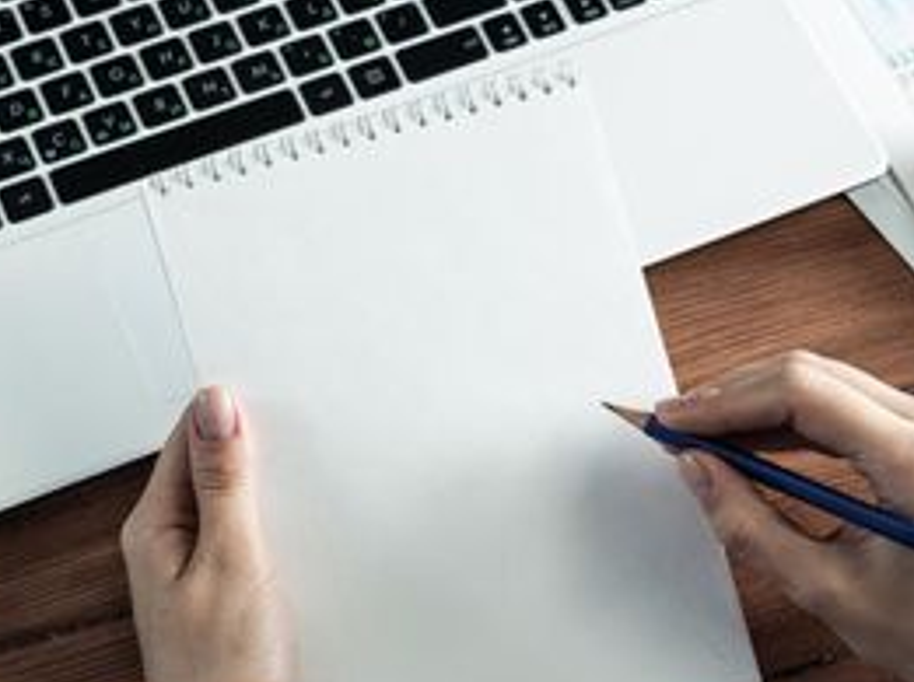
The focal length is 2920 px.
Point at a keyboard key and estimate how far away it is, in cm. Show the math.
Pixel: (176, 145)
Endpoints: (54, 187), (299, 103)
Apparent size = √((299 - 54)² + (187 - 103)²) = 259 px
Physical size ≈ 8.7 cm
Depth = focal length × physical size / apparent size = 2920 × 8.7 / 259 = 98.1 cm
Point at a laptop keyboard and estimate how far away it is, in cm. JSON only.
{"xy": [225, 26], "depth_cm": 100.4}
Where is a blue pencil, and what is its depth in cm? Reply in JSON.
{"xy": [887, 522], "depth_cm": 90.9}
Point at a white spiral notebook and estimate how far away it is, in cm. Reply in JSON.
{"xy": [453, 435], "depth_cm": 93.8}
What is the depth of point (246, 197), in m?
0.94
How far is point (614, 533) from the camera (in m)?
0.94
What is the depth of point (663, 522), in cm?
94.8
